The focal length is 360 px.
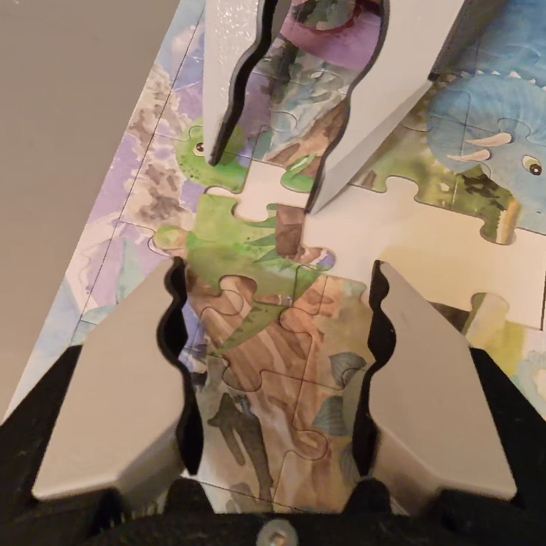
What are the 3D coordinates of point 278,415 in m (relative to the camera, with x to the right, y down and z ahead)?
(0.002, 0.057, 0.137)

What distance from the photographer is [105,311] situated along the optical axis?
0.150 m

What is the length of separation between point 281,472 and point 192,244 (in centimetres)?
10.0

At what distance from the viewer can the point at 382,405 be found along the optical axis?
7.2 cm

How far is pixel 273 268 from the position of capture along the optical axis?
6.12 inches

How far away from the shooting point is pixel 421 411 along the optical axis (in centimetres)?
7.1

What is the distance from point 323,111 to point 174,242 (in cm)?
9.5

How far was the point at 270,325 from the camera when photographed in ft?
0.486

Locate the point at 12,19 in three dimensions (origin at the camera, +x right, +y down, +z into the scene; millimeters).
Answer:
(-129, -125, 193)

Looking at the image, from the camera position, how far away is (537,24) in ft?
0.644

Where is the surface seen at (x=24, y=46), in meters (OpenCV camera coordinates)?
(-0.121, -0.110, 0.189)

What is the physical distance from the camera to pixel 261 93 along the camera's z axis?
0.181m

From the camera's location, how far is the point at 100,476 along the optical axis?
6.0 centimetres

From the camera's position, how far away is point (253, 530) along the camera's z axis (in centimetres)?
4.9

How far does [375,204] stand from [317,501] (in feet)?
0.414
